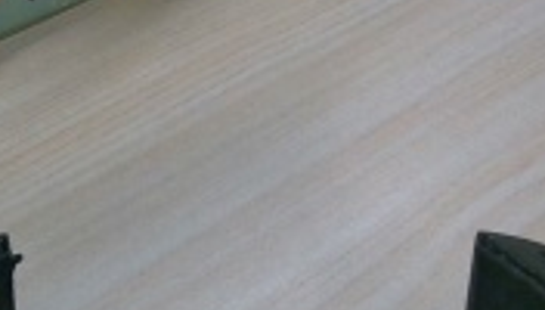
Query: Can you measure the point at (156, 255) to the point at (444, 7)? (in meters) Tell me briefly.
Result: ~0.106 m
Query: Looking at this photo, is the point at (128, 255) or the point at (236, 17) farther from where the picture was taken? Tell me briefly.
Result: The point at (236, 17), it's more distant.
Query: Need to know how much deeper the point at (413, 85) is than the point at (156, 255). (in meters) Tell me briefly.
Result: I'd say 0.035 m.
